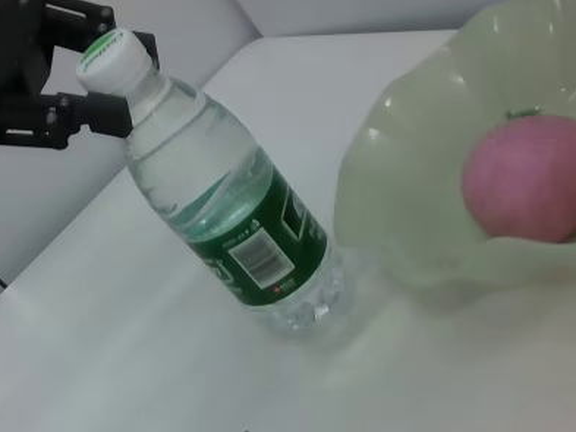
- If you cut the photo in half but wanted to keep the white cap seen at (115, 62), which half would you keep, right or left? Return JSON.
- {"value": "left"}
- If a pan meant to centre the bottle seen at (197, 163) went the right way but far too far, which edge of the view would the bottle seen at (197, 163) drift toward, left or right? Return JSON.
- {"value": "right"}
